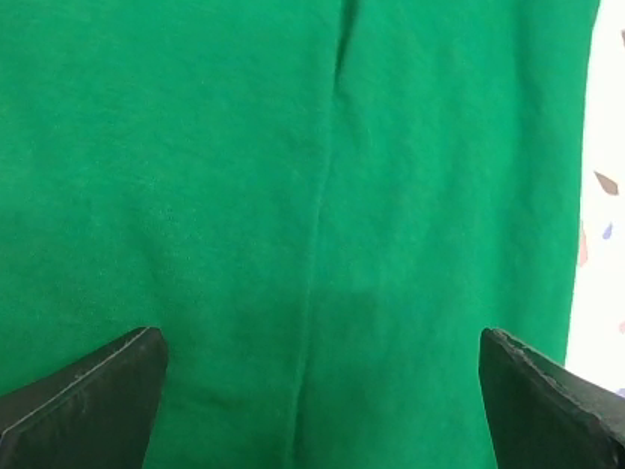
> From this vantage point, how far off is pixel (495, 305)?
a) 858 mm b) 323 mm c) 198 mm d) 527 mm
c
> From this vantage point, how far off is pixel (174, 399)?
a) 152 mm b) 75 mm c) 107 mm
a
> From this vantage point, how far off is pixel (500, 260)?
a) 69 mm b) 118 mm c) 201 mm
c
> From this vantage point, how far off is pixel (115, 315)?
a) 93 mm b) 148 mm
b
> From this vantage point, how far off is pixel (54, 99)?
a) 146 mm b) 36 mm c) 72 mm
a
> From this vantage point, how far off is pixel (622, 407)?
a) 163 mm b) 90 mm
b
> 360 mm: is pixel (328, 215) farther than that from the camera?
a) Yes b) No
b
